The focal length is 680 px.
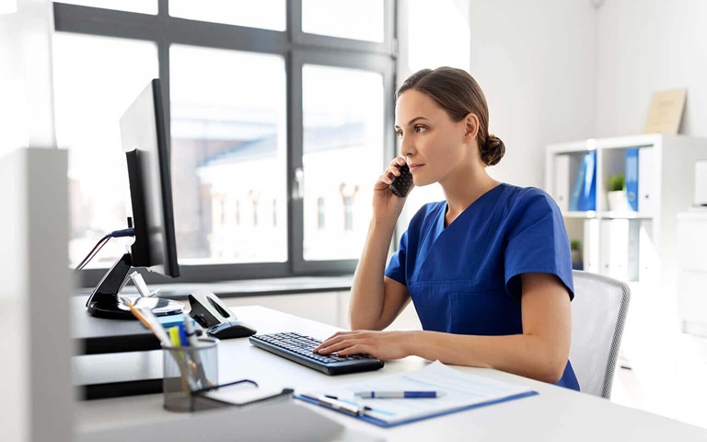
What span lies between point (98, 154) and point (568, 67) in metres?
2.41

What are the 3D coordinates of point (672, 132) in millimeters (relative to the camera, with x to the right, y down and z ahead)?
(1522, -424, 3223)

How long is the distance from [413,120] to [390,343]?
0.55 meters

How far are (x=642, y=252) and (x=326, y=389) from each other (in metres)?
2.46

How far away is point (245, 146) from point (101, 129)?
653 millimetres

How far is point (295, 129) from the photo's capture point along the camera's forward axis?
10.7 ft

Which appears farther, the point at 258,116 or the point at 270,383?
the point at 258,116

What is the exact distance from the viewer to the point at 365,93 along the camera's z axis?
11.6 ft

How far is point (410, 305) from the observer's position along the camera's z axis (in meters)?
3.27

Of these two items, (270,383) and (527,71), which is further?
(527,71)

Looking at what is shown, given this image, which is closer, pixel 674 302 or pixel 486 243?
pixel 486 243

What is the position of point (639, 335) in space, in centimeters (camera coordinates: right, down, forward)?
(130, 52, 307)

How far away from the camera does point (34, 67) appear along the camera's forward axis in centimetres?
46

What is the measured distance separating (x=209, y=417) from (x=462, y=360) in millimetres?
597

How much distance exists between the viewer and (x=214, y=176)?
3127mm

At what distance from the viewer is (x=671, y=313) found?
9.77ft

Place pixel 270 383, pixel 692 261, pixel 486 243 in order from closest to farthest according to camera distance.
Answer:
pixel 270 383, pixel 486 243, pixel 692 261

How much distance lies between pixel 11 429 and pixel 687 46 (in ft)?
11.5

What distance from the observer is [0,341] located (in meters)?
0.46

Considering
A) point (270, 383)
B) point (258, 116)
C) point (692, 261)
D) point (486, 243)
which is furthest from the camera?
point (258, 116)

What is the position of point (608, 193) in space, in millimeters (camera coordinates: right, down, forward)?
(1205, -128, 3186)

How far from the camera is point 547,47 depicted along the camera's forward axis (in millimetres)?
3516

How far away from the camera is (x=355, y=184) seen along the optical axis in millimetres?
3525
